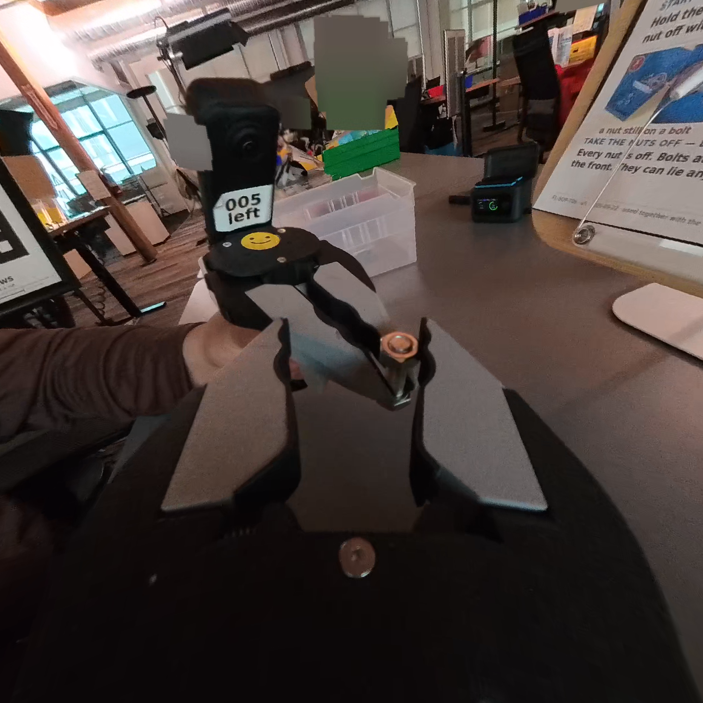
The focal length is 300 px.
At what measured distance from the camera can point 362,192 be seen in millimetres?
541

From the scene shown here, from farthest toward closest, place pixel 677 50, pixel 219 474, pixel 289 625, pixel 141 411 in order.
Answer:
1. pixel 141 411
2. pixel 677 50
3. pixel 219 474
4. pixel 289 625

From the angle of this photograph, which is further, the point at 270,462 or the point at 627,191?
the point at 627,191

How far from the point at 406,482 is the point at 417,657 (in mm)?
163

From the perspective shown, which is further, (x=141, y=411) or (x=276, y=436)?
(x=141, y=411)

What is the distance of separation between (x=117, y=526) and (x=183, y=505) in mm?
11

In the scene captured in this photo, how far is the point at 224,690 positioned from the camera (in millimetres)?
38

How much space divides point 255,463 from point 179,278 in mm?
4036

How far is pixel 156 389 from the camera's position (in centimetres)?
29.3

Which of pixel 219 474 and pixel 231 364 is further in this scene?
pixel 231 364

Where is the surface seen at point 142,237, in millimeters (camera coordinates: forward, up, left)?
(4494, 1683, 3075)

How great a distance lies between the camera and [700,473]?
0.508 ft

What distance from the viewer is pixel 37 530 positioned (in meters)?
0.298

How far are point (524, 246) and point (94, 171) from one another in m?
5.360

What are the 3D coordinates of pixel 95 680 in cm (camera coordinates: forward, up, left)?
(3.9, -4.1, 3.2)

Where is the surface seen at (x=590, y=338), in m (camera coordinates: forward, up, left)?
(0.241, 0.011, -0.192)

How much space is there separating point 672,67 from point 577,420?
0.207 meters

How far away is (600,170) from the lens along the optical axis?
19.2 cm

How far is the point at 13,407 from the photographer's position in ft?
0.917

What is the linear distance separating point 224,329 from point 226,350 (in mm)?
17

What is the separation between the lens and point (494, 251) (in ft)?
1.282

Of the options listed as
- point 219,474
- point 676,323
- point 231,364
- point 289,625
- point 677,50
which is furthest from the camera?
point 676,323

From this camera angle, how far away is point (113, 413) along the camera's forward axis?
0.304 meters
